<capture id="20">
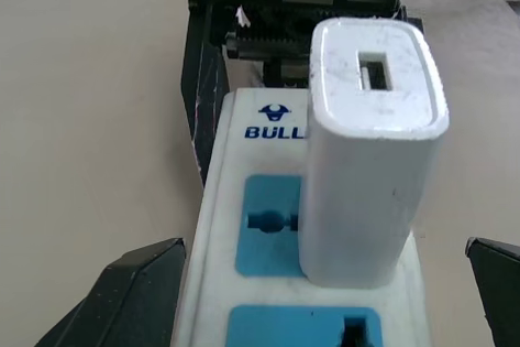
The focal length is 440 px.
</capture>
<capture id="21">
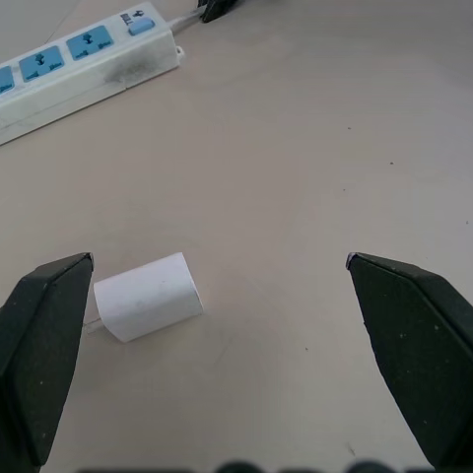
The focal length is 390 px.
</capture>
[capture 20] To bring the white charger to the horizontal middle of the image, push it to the left.
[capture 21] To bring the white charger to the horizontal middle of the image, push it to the right.
